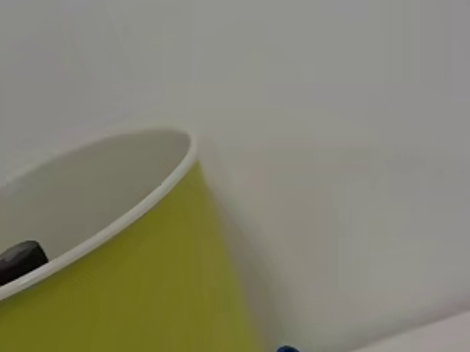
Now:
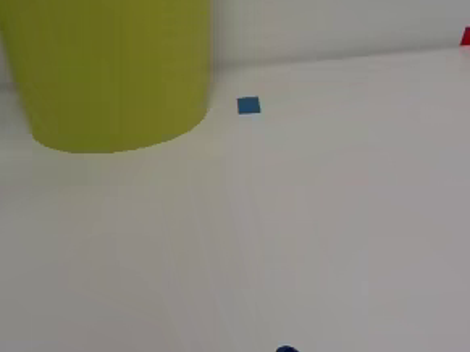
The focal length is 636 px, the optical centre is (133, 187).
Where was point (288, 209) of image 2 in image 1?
out of view
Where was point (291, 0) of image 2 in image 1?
[363, 268]
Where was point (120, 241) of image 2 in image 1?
out of view
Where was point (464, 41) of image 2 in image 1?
out of view
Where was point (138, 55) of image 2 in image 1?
out of view
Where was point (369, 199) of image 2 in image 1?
out of view
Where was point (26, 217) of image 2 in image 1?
out of view
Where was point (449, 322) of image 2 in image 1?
out of view
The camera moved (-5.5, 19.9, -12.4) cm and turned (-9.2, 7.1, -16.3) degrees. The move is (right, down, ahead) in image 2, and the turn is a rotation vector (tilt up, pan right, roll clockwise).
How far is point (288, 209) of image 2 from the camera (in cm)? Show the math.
Same point in image 1: out of view, so can't triangulate
Estimated depth ≈ 39.1 cm
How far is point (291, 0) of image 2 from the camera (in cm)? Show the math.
Same point in image 1: (363, 268)
Lens distortion: small
Without the rotation = (363, 268) rotated by (9.2, -7.1, 16.3) degrees = (260, 213)
Shift in y = 213 - 0 = 213 px
Pixels from centre = 213 - 187 = 26 px
Depth = (focal length × move down - pixels from centre × move ahead) / shift = (636 × 19.9 - 26 × (-12.4)) / 213 = (12656.4 - (-322.4)) / 213 = 12978.8 / 213 = 60.9 cm
